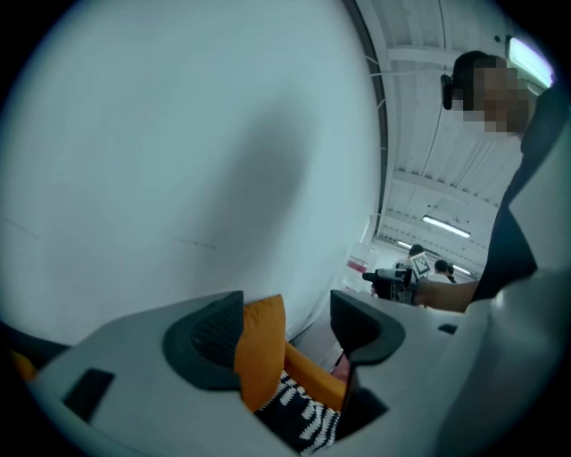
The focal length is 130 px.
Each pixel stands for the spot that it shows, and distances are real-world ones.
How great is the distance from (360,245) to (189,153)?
4.364ft

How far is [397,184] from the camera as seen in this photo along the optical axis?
2121 millimetres

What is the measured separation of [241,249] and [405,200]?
350.1 cm

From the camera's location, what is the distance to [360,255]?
3.651ft

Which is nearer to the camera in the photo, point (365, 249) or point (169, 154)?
point (169, 154)

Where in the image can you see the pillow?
[260,353]

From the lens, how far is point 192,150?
196 millimetres

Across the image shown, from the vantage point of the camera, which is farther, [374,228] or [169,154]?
[374,228]

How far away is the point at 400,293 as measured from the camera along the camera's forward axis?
310 millimetres

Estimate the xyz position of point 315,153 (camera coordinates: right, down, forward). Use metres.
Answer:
(0.108, -0.274, 0.464)

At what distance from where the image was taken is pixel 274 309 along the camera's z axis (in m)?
0.476

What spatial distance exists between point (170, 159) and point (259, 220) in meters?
0.253

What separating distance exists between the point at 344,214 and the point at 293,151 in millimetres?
722

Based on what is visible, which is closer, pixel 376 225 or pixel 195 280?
pixel 195 280

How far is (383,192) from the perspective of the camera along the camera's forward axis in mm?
2443

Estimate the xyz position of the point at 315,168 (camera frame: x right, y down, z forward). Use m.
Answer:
(0.112, -0.229, 0.494)

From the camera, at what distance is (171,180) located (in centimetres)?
18.7

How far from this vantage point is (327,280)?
125.8 cm
